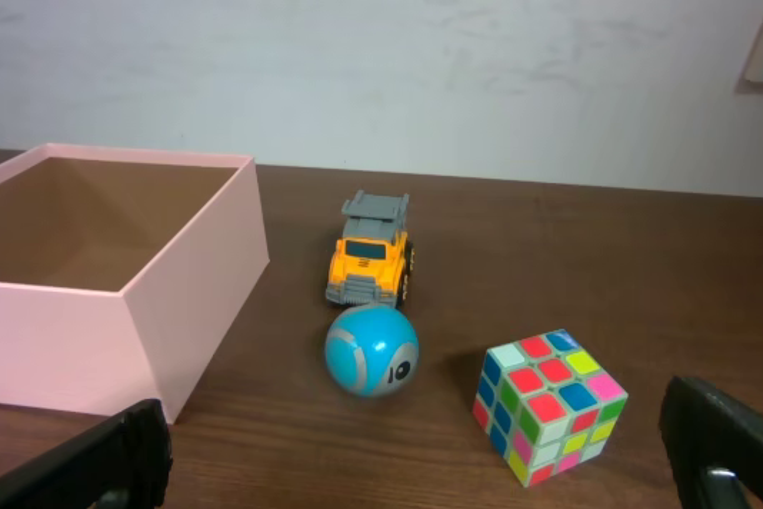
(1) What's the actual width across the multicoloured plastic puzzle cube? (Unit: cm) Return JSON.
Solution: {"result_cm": 7.5}
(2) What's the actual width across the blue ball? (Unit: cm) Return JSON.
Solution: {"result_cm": 5.7}
